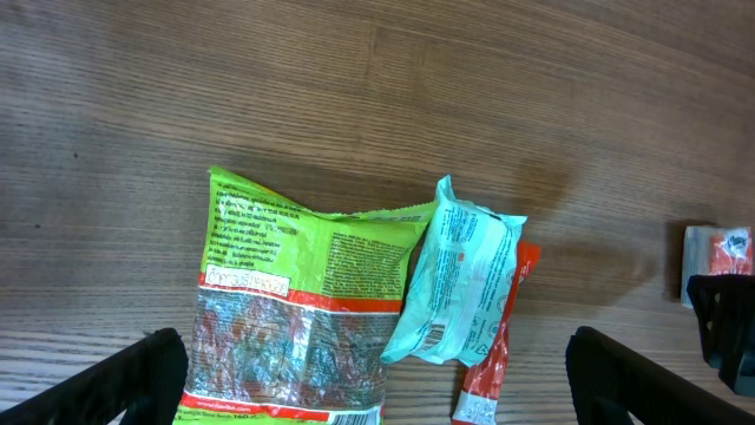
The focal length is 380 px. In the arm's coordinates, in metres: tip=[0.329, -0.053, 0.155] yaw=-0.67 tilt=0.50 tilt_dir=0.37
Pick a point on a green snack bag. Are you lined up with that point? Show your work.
Green snack bag: at (302, 276)
Going straight down, the gripper lands at: (315, 261)
Gap right in the image ≈ -0.008 m
Gap up in the image ≈ -0.010 m
Image right, in the arm's axes = (cos(yaw), sin(yaw)) = (cos(-0.67), sin(-0.67)) = (0.784, -0.621)
Image up, in the arm's axes = (-sin(yaw), cos(yaw)) = (0.621, 0.784)
Move = gap right * image right + gap up * image up = -0.008 * (0.784, -0.621) + (-0.010) * (0.621, 0.784) = (-0.012, -0.003) m
Goal = tip + move = (0.329, -0.053) + (-0.012, -0.003) = (0.317, -0.056) m
Length of the move = sqrt((-0.012)^2 + (-0.003)^2) = 0.012 m
Lined up (within 0.02 m)? 0.012 < 0.02, so yes
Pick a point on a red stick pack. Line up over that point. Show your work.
Red stick pack: at (484, 381)
Going straight down, the gripper lands at: (315, 261)
Gap right in the image ≈ 0.126 m
Gap up in the image ≈ -0.096 m
Image right, in the arm's axes = (cos(yaw), sin(yaw)) = (cos(-0.67), sin(-0.67)) = (0.784, -0.621)
Image up, in the arm's axes = (-sin(yaw), cos(yaw)) = (0.621, 0.784)
Move = gap right * image right + gap up * image up = 0.126 * (0.784, -0.621) + (-0.096) * (0.621, 0.784) = (0.039, -0.154) m
Goal = tip + move = (0.329, -0.053) + (0.039, -0.154) = (0.368, -0.207) m
Length of the move = sqrt(0.039^2 + (-0.154)^2) = 0.159 m
Lined up before moving (within 0.02 m)? 0.159 >= 0.02, so no
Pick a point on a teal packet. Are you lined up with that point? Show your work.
Teal packet: at (446, 329)
Going straight down, the gripper lands at: (315, 261)
Gap right in the image ≈ 0.084 m
Gap up in the image ≈ -0.047 m
Image right, in the arm's axes = (cos(yaw), sin(yaw)) = (cos(-0.67), sin(-0.67)) = (0.784, -0.621)
Image up, in the arm's axes = (-sin(yaw), cos(yaw)) = (0.621, 0.784)
Move = gap right * image right + gap up * image up = 0.084 * (0.784, -0.621) + (-0.047) * (0.621, 0.784) = (0.037, -0.089) m
Goal = tip + move = (0.329, -0.053) + (0.037, -0.089) = (0.366, -0.142) m
Length of the move = sqrt(0.037^2 + (-0.089)^2) = 0.096 m
Lined up (within 0.02 m)? 0.096 >= 0.02, so no
